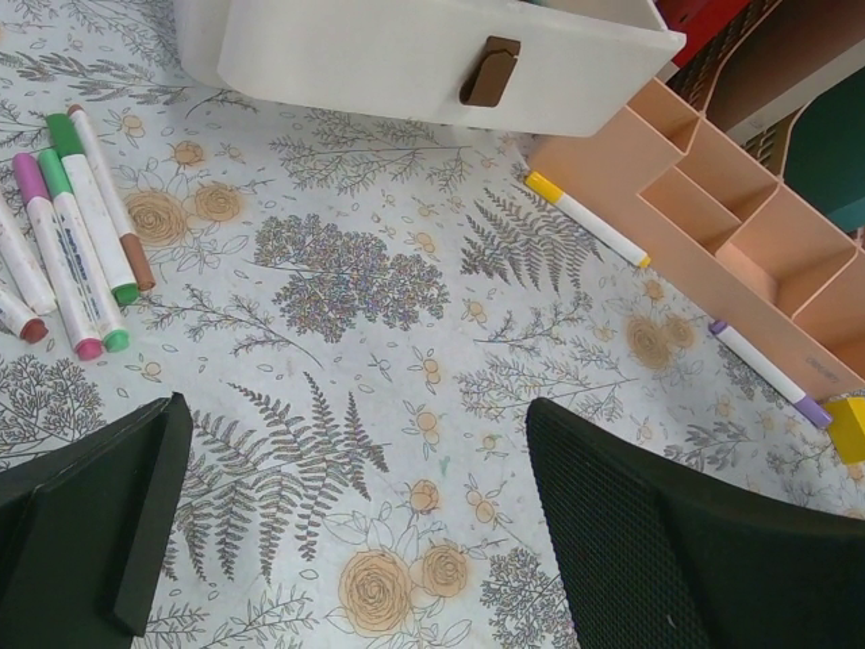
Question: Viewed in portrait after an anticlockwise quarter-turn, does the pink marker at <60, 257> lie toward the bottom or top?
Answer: bottom

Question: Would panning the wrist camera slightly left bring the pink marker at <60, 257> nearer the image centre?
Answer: yes

